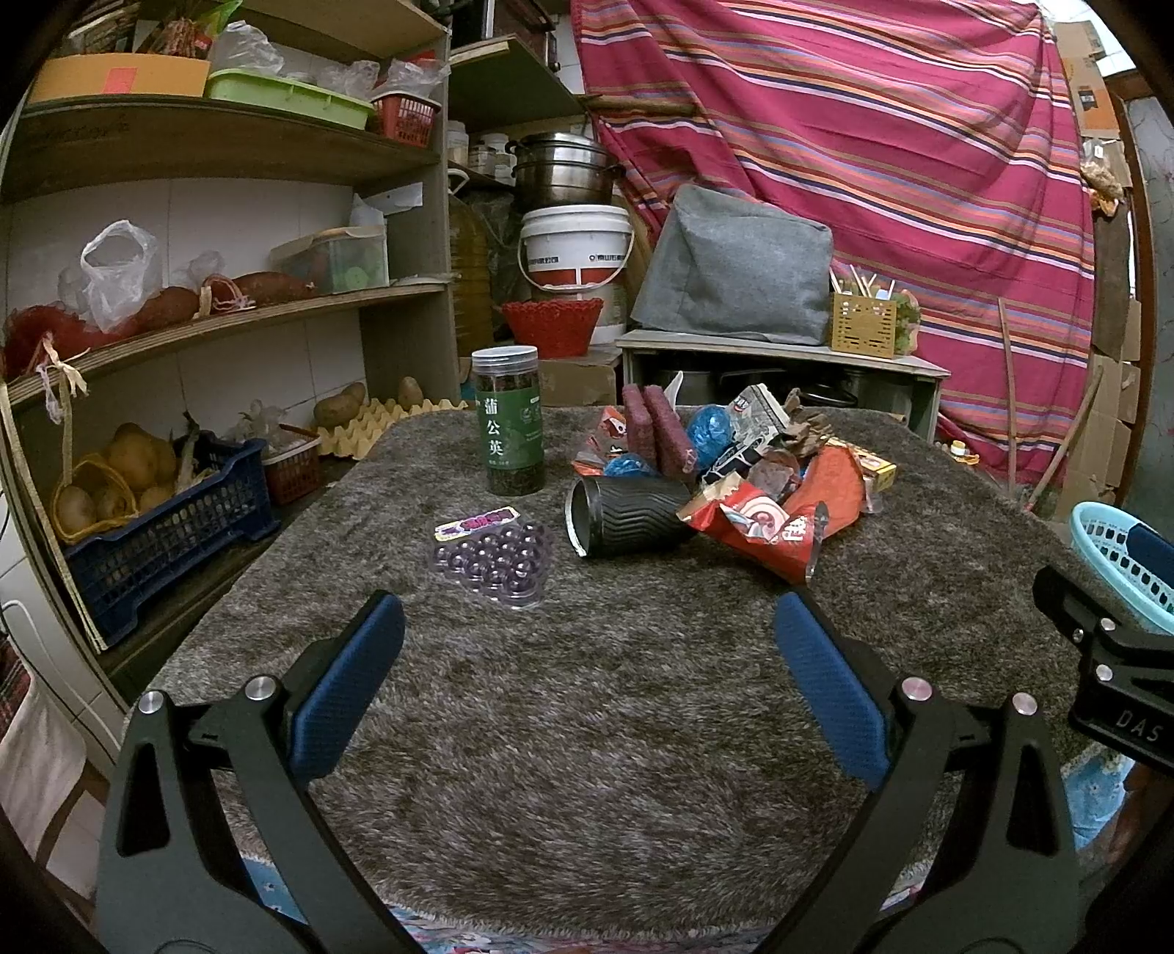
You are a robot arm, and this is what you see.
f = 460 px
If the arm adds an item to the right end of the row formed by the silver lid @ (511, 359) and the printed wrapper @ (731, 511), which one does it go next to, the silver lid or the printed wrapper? the printed wrapper
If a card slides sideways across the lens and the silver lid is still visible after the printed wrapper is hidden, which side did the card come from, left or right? right
